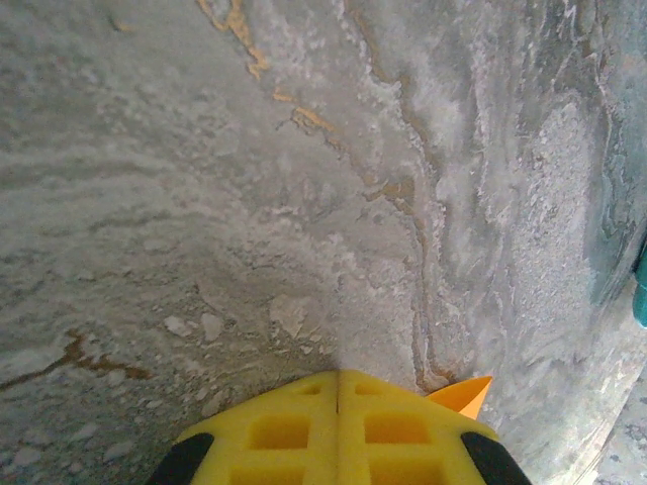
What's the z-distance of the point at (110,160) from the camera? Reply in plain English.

The point at (110,160) is at a depth of 48 millimetres.

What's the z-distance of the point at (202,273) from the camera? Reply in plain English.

The point at (202,273) is at a depth of 61 millimetres.

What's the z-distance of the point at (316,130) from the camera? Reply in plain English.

The point at (316,130) is at a depth of 65 millimetres.

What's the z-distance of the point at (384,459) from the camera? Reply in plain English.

The point at (384,459) is at a depth of 58 millimetres.

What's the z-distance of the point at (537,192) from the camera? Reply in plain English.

The point at (537,192) is at a depth of 126 millimetres.

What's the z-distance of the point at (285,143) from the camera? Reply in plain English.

The point at (285,143) is at a depth of 62 millimetres.

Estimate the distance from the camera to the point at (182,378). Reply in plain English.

From the viewpoint of this photo, the point at (182,378) is 66 millimetres away.

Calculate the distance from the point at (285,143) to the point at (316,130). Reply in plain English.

The distance of the point at (285,143) from the point at (316,130) is about 6 millimetres.

